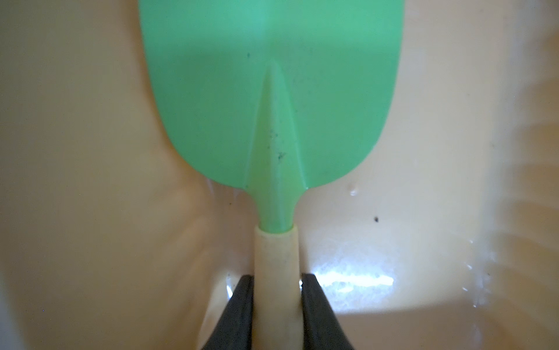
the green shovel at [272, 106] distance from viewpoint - 2.6in
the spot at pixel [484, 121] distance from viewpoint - 3.2in
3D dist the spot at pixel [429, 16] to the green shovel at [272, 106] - 2.7in
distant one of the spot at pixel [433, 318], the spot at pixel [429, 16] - The spot at pixel [433, 318]
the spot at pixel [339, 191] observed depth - 3.6in
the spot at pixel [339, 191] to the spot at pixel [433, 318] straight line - 3.3in
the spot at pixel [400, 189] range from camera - 3.5in
